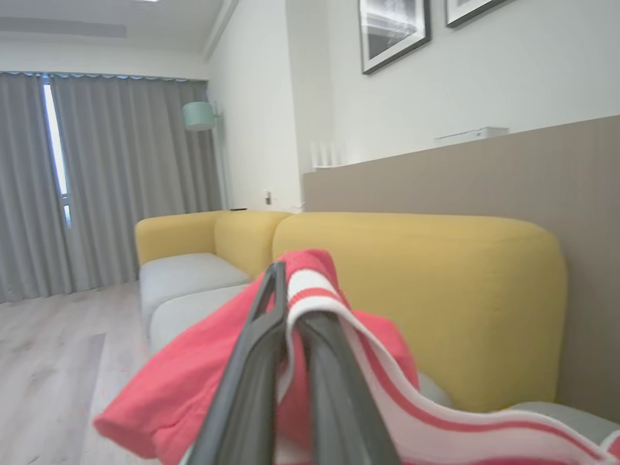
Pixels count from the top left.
depth of pixel (133, 106)
Answer in meters. Roughly is fine. 3.1
What distance separates pixel (520, 299) from the camera? Answer in meters. Roughly is fine. 0.7
What distance is there between pixel (218, 265) and pixel (133, 106)? Answer in meters. Roughly is fine. 2.2
Checking: how far is pixel (218, 265) from my camera right now? Answer in meters. Roughly is fine. 2.0
Can you see whether pixel (42, 261) or pixel (361, 203) is farther from the camera? pixel (42, 261)
Depth estimate for pixel (179, 143), please. Answer in meters. Roughly is fine. 3.3
